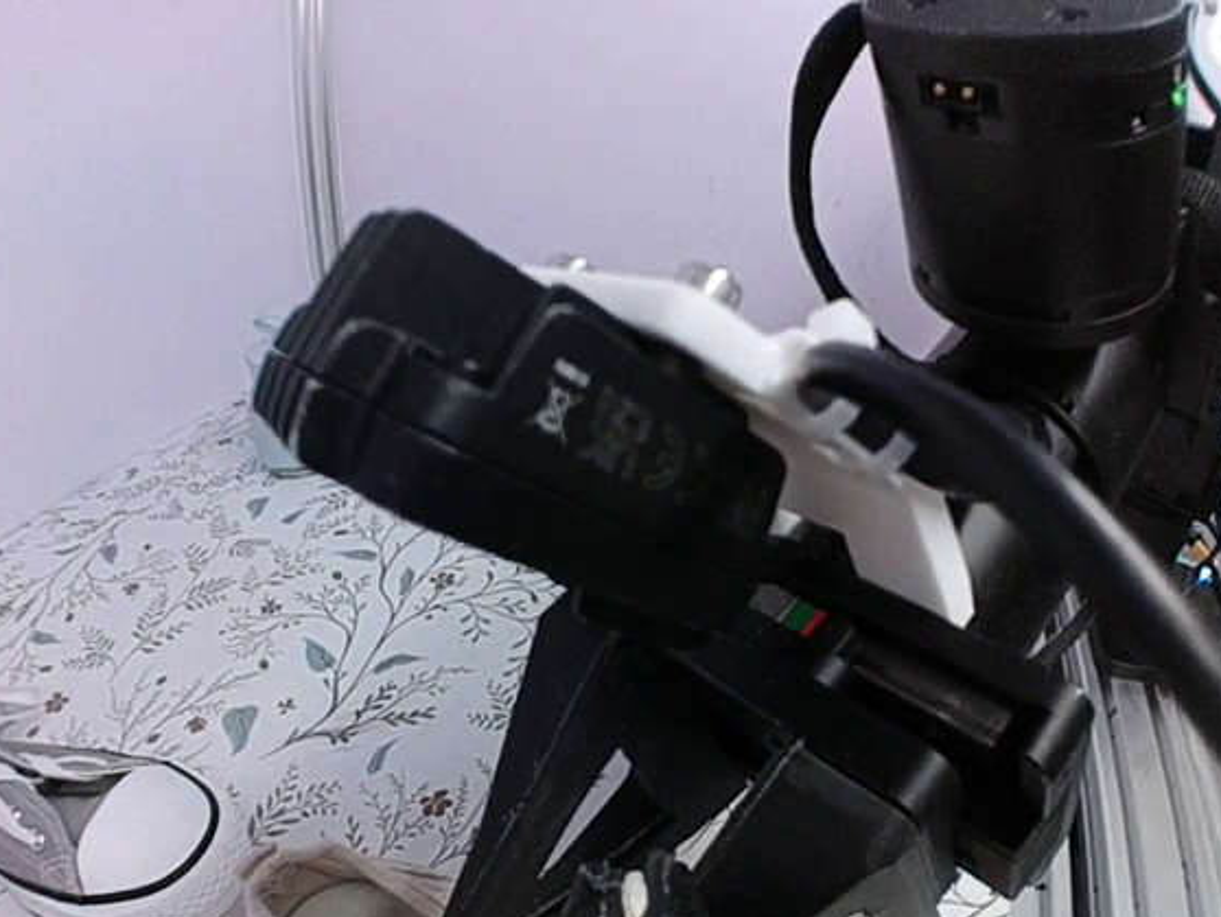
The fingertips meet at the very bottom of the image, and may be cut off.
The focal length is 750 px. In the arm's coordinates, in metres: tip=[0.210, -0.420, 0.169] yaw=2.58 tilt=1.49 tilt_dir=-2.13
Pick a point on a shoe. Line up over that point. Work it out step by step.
Shoe: pixel (42, 815)
Spot straight below the gripper: below the image
Gap right in the image ≈ -0.220 m
Gap up in the image ≈ 0.065 m
Image right, in the arm's axes = (cos(yaw), sin(yaw)) = (cos(2.58), sin(2.58)) = (-0.846, 0.533)
Image up, in the arm's axes = (-sin(yaw), cos(yaw)) = (-0.533, -0.846)
Move = gap right × image right + gap up × image up = -0.220 × (-0.846, 0.533) + 0.065 × (-0.533, -0.846) = (0.151, -0.172) m
New position = tip + move = (0.210, -0.420) + (0.151, -0.172) = (0.361, -0.592) m
Distance to move = √(0.151² + (-0.172)²) = 0.229 m
Lined up to begin with (within 0.02 m)? 0.229 ≥ 0.02, so no
